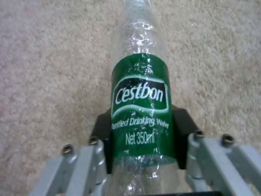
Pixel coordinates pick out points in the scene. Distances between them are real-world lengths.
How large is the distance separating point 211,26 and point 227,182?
0.20m

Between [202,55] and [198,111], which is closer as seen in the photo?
[198,111]

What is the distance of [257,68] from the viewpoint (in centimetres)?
18.5

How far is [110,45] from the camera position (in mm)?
175

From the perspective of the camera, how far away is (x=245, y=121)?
15.7 centimetres

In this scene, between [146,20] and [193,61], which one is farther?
[193,61]

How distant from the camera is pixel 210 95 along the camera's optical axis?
0.538 ft

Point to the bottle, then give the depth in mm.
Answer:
[139, 103], 83 mm

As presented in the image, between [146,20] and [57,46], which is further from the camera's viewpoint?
[57,46]

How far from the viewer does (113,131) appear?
87mm

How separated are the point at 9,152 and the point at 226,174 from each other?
17.6cm

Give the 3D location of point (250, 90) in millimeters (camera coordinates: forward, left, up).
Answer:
(172, -156, 6)

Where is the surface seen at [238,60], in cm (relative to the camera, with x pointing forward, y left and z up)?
(18.6, -15.1, 3.7)

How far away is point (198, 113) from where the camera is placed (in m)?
0.15

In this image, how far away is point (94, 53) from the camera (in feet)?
0.56

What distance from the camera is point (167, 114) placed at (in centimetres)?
8.8

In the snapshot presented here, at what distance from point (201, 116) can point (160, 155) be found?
100mm

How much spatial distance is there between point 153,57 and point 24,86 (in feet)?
0.48
